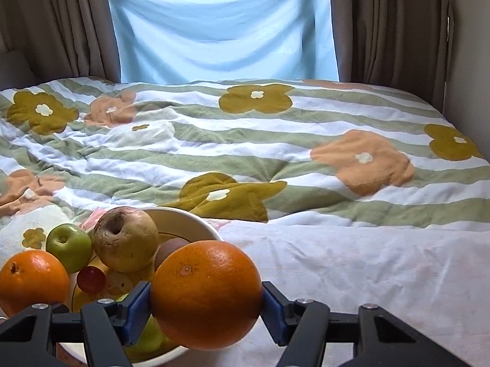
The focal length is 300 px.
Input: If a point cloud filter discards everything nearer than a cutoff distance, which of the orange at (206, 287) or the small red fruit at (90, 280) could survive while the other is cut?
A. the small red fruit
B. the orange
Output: A
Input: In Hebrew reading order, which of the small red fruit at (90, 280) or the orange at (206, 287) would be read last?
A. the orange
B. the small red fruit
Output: B
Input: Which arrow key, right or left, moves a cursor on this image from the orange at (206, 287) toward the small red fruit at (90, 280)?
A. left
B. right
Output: A
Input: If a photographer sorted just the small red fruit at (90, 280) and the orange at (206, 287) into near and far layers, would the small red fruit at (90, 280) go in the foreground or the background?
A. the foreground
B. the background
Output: B
